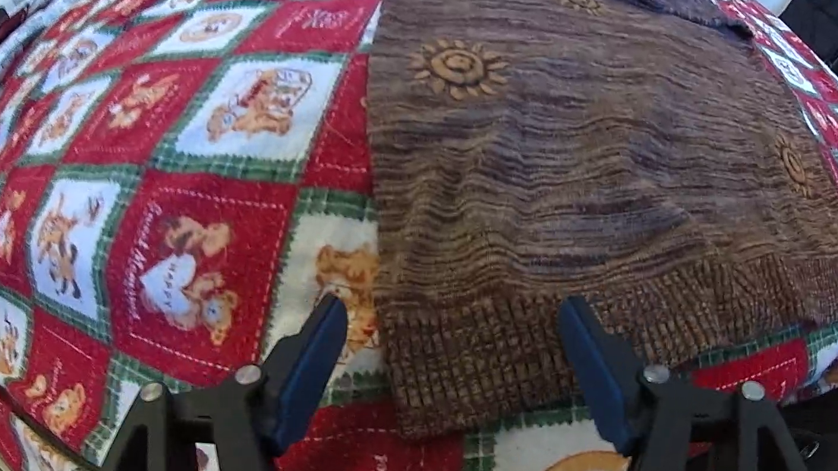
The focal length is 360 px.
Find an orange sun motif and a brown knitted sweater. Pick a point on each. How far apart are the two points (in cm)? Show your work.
Orange sun motif: pixel (466, 70), depth ≈ 19.1 cm
Brown knitted sweater: pixel (575, 126), depth ≈ 17.6 cm
Difference in the image plane ≈ 6.5 cm
Depth difference = 19.1 - 17.6 = 1.5 cm
Straight-line distance = √(difference in the image plane² + depth difference²) = √(6.5² + 1.5²) = 6.7 cm
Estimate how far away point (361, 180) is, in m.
0.16
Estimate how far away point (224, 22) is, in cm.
21.7
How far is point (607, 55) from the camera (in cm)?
21.3
